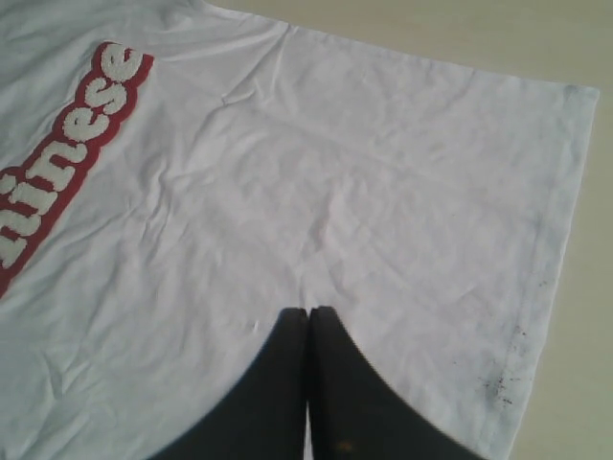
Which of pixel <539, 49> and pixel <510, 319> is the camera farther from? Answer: pixel <539, 49>
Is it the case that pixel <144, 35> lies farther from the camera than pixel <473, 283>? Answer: yep
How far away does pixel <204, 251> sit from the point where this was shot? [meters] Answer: 0.397 meters
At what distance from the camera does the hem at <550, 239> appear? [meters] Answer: 0.361 meters
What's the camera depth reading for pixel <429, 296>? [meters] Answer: 0.358 meters
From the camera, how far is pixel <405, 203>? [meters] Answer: 0.390 meters
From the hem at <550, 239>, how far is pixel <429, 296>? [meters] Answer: 0.102 meters
